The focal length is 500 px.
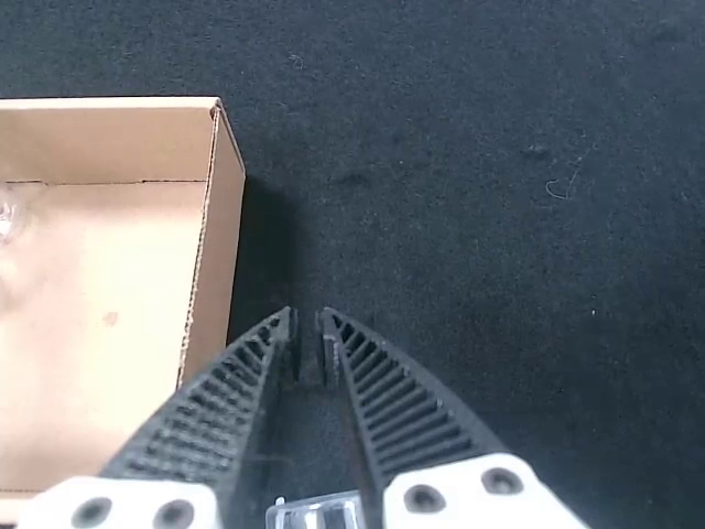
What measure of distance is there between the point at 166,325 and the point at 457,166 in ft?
0.50

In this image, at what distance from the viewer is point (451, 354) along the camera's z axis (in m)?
0.20

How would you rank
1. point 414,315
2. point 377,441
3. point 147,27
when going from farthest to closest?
point 147,27 → point 414,315 → point 377,441

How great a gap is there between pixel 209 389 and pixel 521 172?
187mm

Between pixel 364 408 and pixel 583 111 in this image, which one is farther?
pixel 583 111

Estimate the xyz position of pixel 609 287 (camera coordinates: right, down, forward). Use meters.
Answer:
(0.111, 0.011, 0.211)

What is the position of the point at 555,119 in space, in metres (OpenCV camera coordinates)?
(0.104, -0.069, 0.249)

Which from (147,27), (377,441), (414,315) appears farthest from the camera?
(147,27)

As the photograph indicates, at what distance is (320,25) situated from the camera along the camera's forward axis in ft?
0.94

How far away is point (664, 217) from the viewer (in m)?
0.22

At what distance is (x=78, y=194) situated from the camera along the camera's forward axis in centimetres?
24.5

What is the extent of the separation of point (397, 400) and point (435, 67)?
216 millimetres

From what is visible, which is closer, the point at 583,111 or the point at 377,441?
the point at 377,441

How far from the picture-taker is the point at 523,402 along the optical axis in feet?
0.63

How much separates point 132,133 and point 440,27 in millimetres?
176

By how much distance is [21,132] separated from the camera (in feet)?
0.71

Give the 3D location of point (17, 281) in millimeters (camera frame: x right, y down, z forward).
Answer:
(-149, 10, 227)

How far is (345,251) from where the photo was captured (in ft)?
0.74

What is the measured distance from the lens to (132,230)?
234 millimetres

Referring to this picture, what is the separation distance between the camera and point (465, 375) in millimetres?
198

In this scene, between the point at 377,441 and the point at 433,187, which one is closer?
the point at 377,441

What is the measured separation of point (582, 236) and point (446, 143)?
76 mm

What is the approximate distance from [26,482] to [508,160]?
0.803 ft
